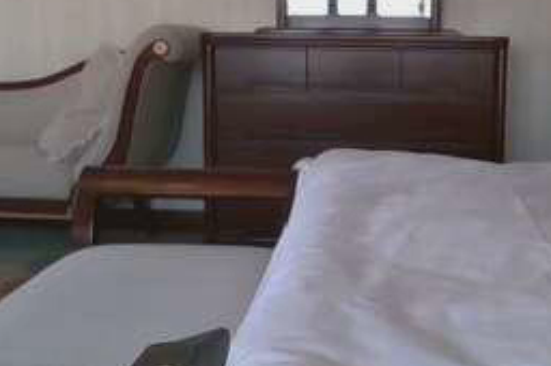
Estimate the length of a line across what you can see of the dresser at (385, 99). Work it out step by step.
Actual size ≈ 113.7 cm
Edge pixels: (205, 99), (504, 99)
Apparent size = 504 − 205 = 299 px
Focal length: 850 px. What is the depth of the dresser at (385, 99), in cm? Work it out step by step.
Depth = focal length × actual size / apparent size = 850 × 113.7 / 299 = 323.2 cm
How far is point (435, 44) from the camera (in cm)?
320.3
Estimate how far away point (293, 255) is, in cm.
102.2
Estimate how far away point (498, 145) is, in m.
3.250
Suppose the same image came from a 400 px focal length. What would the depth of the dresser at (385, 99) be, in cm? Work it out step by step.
Depth = focal length × actual size / apparent size = 400 × 113.7 / 299 = 152.1 cm
